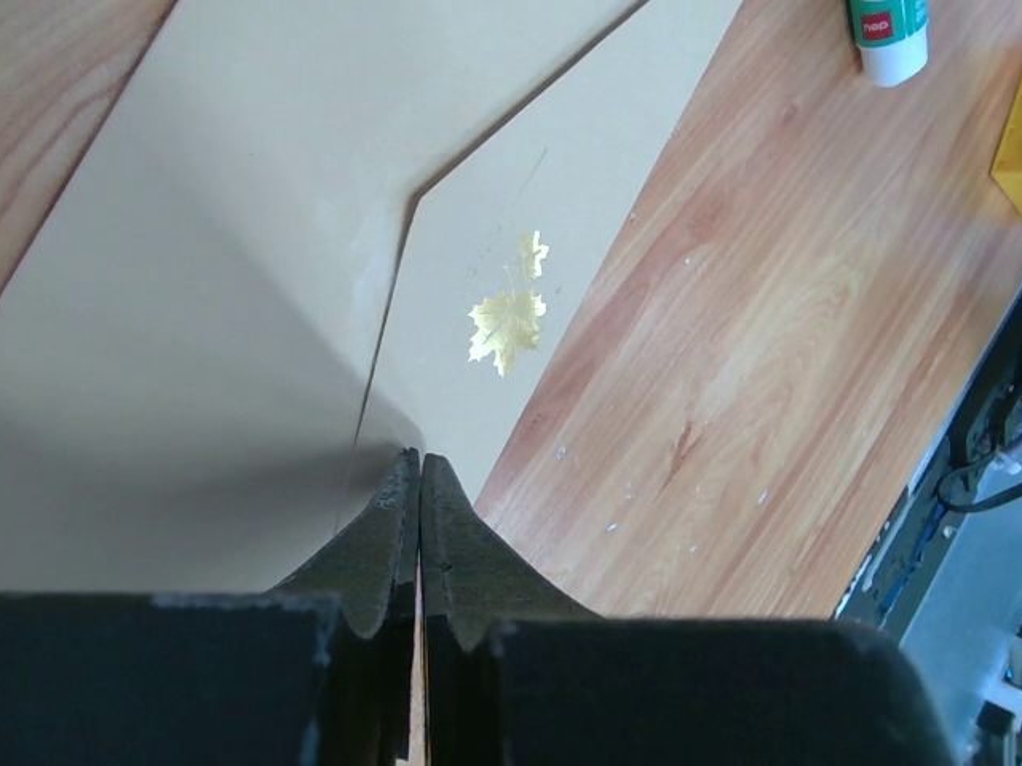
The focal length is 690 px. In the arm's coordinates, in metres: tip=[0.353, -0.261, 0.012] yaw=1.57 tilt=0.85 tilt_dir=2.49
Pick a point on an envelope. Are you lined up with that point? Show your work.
Envelope: pixel (345, 144)
Where the gripper would land, going straight down: (405, 463)
Gap right in the image ≈ -0.016 m
Gap up in the image ≈ 0.066 m
Image right, in the arm's axes = (cos(yaw), sin(yaw)) = (cos(1.57), sin(1.57)) = (0.001, 1.000)
Image up, in the arm's axes = (-sin(yaw), cos(yaw)) = (-1.000, 0.001)
Move = gap right × image right + gap up × image up = -0.016 × (0.001, 1.000) + 0.066 × (-1.000, 0.001) = (-0.066, -0.016) m
New position = tip + move = (0.353, -0.261) + (-0.066, -0.016) = (0.287, -0.277) m
Length of the move = √((-0.066)² + (-0.016)²) = 0.068 m
Lined up (within 0.02 m)? 0.068 ≥ 0.02, so no
